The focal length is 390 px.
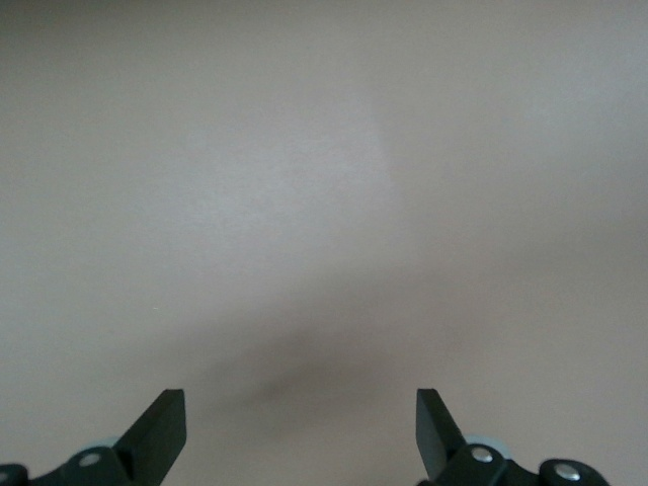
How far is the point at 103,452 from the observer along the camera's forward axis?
0.10 metres

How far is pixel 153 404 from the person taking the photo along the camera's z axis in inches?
5.41

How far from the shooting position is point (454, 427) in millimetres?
120

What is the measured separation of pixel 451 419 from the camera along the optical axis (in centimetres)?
12.7
